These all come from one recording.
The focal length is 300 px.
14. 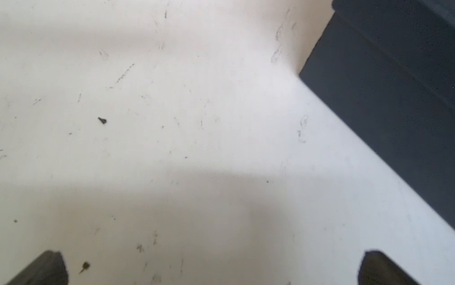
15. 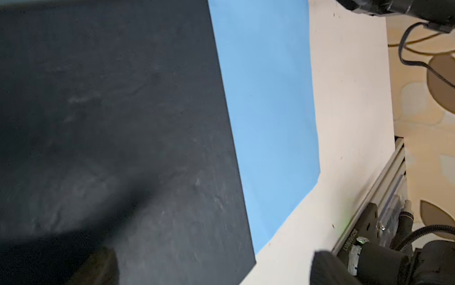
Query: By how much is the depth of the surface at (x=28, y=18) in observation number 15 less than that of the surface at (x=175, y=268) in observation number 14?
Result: 6.0 cm.
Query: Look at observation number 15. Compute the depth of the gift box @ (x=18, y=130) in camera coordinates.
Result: 7.7 cm.
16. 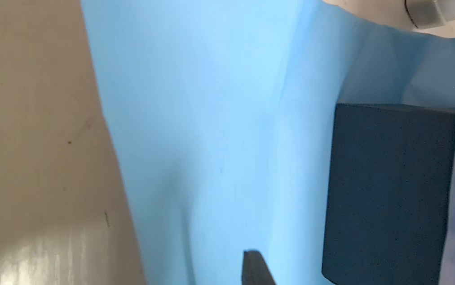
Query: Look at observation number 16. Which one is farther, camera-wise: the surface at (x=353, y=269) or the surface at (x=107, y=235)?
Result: The surface at (x=353, y=269).
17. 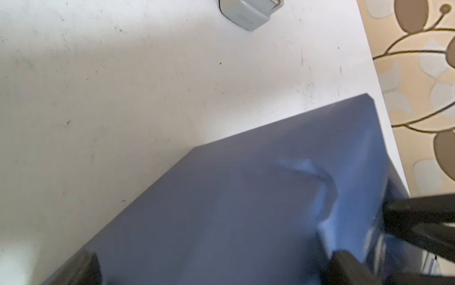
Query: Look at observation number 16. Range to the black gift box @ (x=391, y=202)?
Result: 20.6 cm.
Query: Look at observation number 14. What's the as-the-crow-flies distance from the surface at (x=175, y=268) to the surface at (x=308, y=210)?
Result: 6.7 cm.
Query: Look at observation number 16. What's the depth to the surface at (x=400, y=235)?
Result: 20.5 cm.
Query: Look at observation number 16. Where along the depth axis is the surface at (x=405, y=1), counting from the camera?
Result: 28.5 cm.
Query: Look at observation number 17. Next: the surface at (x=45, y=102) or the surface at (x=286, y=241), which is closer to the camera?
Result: The surface at (x=286, y=241).
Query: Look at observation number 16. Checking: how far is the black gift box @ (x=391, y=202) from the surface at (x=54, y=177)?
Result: 19.5 cm.
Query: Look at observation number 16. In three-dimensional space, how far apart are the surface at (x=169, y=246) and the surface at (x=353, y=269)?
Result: 14.4 cm.
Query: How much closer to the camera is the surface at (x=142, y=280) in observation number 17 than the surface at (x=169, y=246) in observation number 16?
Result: 5.5 cm.
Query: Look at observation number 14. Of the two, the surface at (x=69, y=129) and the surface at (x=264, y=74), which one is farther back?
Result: The surface at (x=264, y=74).
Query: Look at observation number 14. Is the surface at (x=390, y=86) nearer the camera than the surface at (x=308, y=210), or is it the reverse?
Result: The surface at (x=390, y=86).
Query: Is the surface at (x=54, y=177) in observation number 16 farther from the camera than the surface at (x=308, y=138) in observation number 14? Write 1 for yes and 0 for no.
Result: 0
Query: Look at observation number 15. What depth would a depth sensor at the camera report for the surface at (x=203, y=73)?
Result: 12.2 cm.
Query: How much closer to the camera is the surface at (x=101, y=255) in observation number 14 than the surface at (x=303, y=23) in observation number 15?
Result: 18.4 cm.
